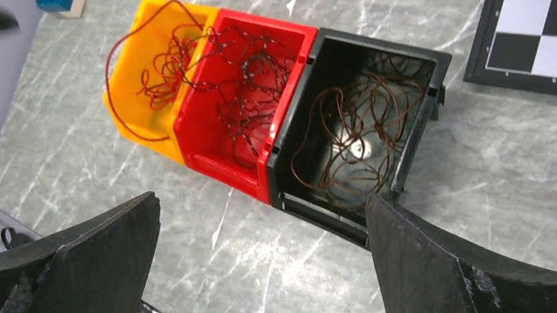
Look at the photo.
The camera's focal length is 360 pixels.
Determine whether the yellow bin at pixel (149, 42) or the red plastic bin at pixel (236, 161) is closer to the gripper's fingertip.
Options: the yellow bin | the red plastic bin
=> the red plastic bin
What distance is the black plastic bin at pixel (343, 56) from the camera at?
Options: 0.563 m | 0.355 m
=> 0.355 m
Please report the distance between the fingertips and the chessboard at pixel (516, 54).
Options: 1.428 m | 0.300 m | 0.137 m | 0.654 m
=> 0.300 m
Do I correct left or right to get aligned with the black plastic bin at pixel (343, 56)?
Options: right | left
=> right
